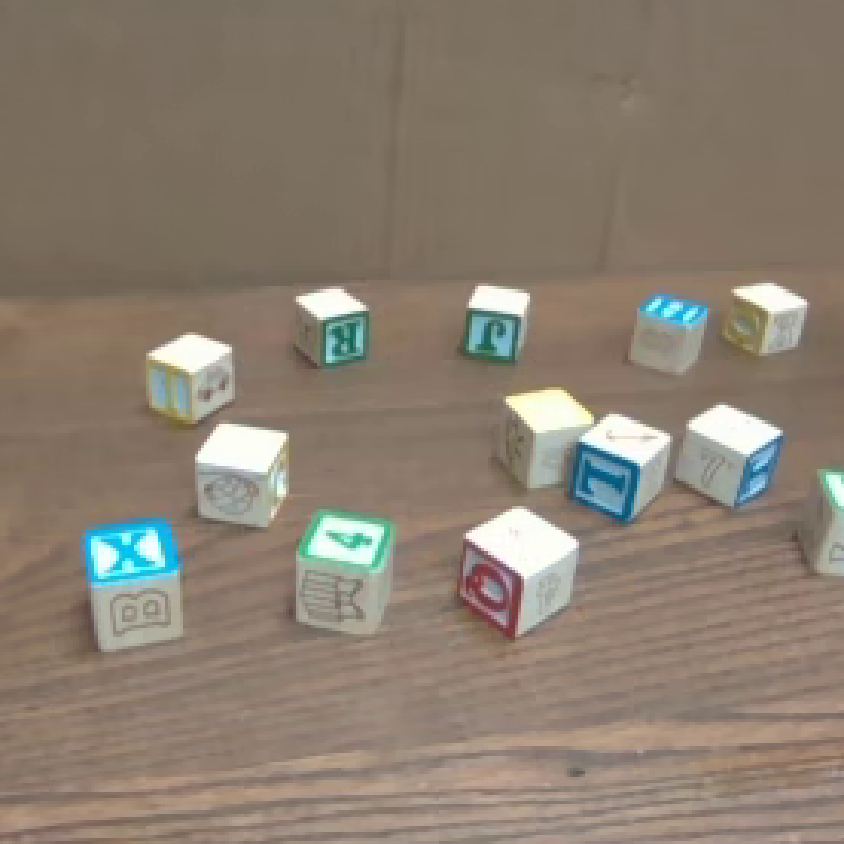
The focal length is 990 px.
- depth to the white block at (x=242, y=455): 40 cm
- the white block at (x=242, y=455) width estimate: 4 cm
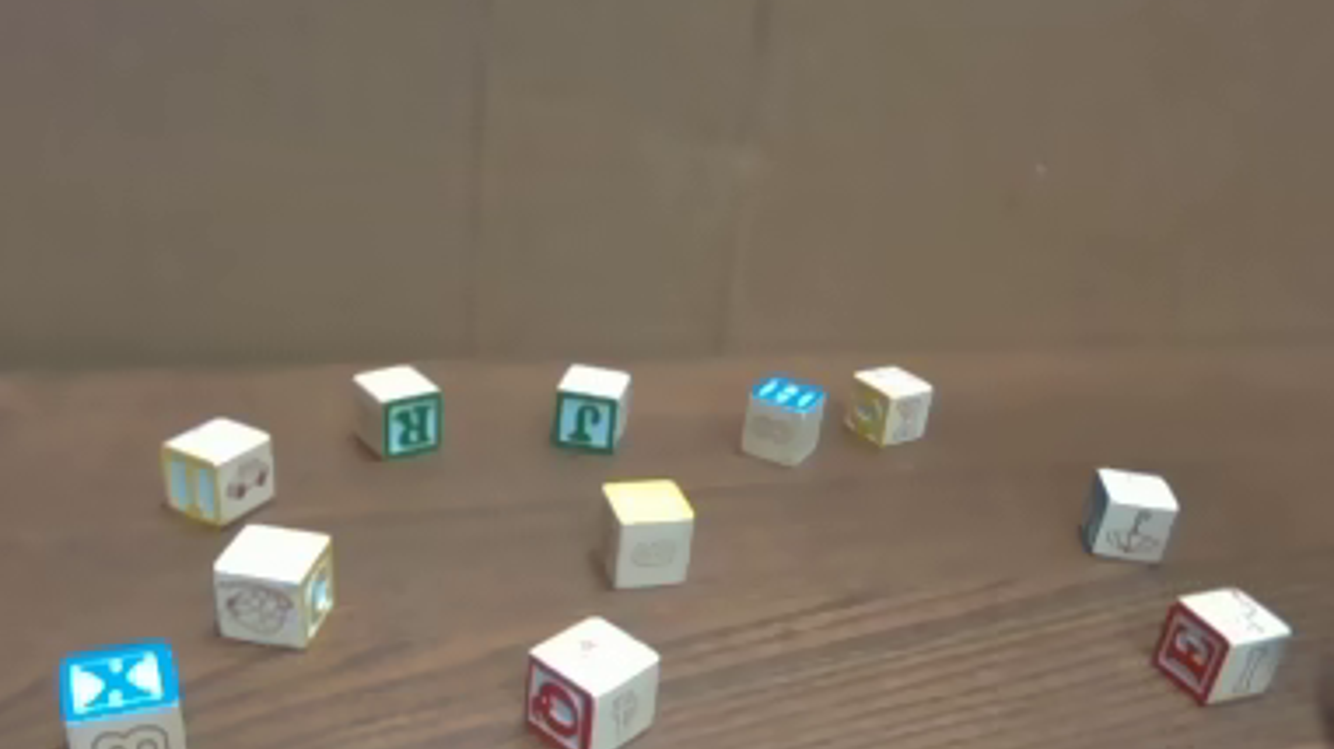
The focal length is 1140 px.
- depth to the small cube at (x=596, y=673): 35 cm
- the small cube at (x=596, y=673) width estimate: 4 cm
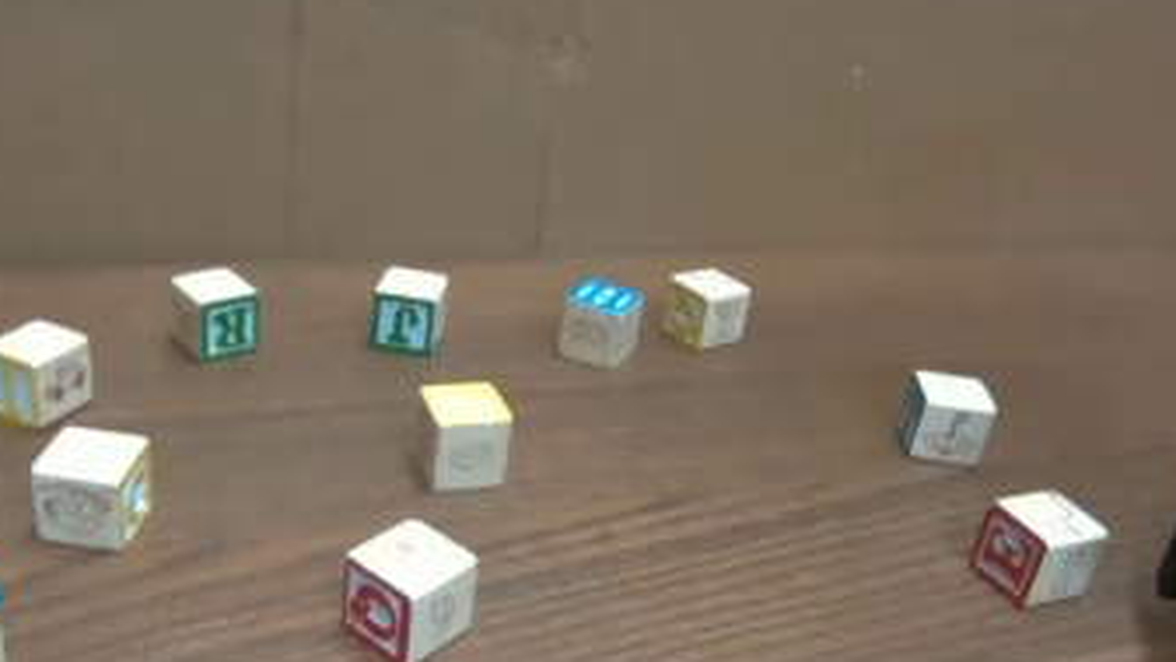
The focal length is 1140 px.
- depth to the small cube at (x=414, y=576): 35 cm
